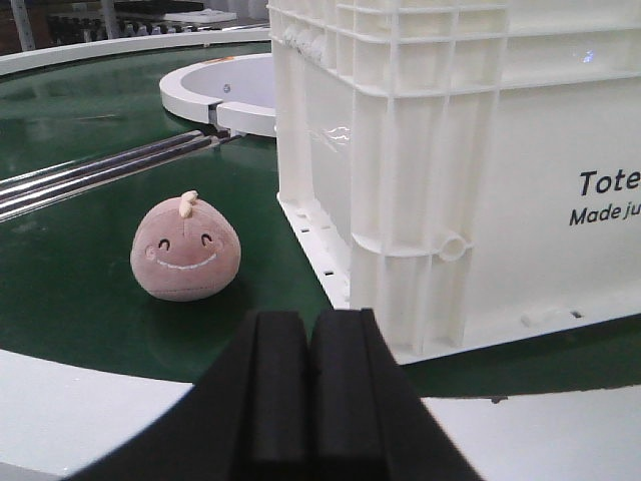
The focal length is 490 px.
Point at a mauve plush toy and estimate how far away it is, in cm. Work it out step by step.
Pixel: (185, 251)
Endpoints: (146, 290), (222, 214)
Size in pixels = √((222 − 146)² + (290 − 214)²) = 107 px
Physical size ≈ 7.8 cm
Distance from the camera = focal length × physical size / size in pixels = 490 × 7.8 / 107 = 35.7 cm
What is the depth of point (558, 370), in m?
0.312
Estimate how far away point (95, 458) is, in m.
0.238
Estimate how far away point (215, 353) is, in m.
0.334
